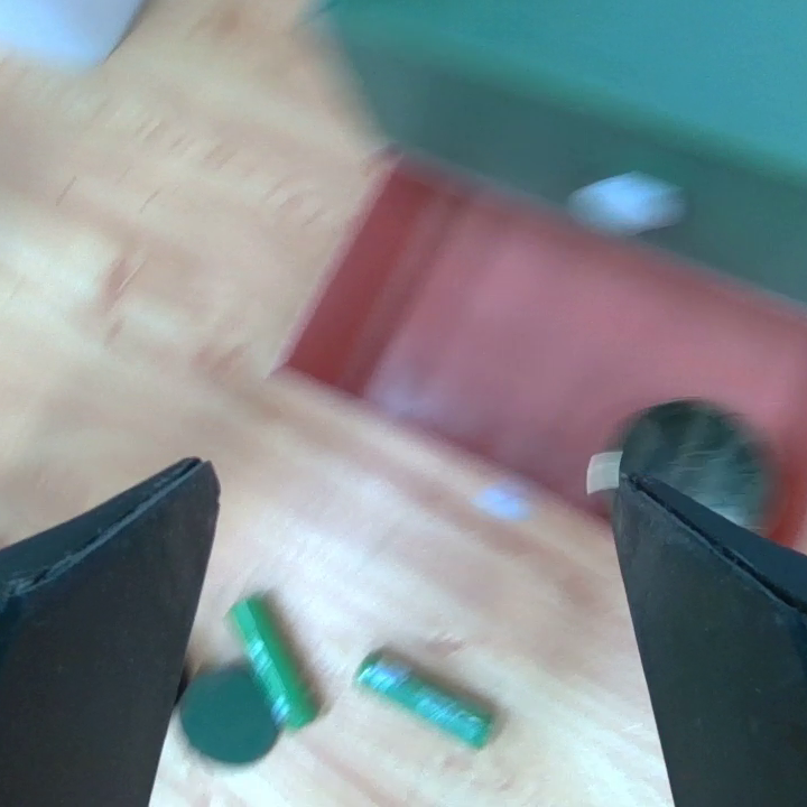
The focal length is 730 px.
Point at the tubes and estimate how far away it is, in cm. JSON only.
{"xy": [274, 659], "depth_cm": 35.5}
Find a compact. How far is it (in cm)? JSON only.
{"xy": [228, 714], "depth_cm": 36.2}
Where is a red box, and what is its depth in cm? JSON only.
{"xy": [512, 319], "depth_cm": 32.1}
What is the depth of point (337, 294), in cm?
27.6
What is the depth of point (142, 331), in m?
0.423
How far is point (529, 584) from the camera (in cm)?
35.7
